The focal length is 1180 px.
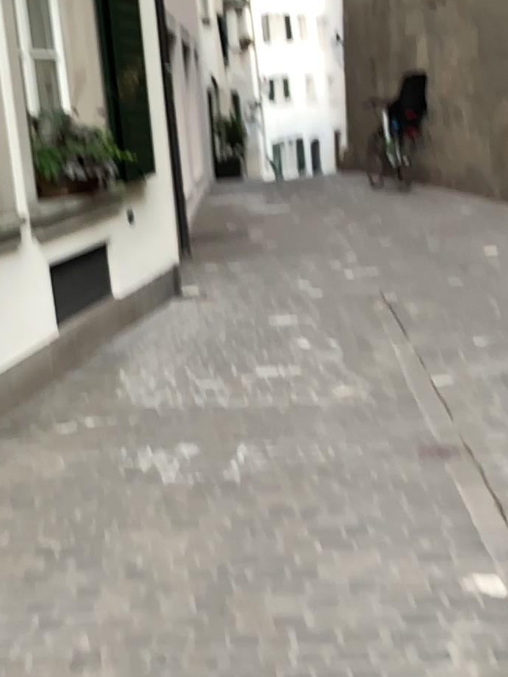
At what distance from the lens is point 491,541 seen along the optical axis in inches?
148

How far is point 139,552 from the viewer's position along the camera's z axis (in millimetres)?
3744

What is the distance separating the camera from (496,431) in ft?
15.9

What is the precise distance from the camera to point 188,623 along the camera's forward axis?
127 inches

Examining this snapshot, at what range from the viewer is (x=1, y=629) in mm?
3206

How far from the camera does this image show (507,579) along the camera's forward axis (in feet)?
11.4

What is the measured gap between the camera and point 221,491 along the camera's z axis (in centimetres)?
427
